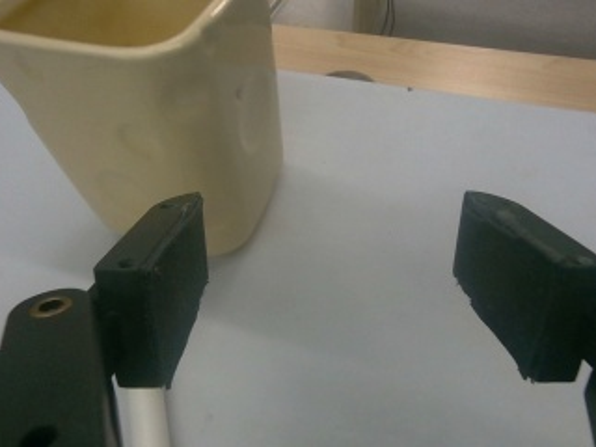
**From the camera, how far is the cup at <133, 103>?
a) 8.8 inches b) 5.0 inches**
b

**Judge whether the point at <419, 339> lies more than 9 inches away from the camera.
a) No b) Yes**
a

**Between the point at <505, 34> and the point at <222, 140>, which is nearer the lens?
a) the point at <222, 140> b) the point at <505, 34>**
a

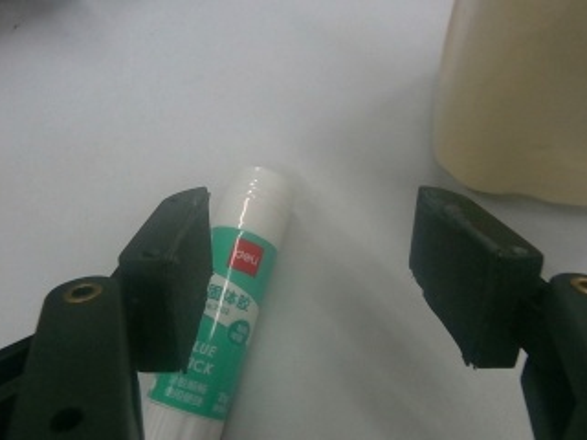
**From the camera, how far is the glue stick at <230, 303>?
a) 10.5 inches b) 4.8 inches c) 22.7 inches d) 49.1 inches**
b

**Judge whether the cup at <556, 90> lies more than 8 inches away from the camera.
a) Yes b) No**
b

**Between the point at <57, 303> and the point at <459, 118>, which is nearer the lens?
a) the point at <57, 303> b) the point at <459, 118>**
a

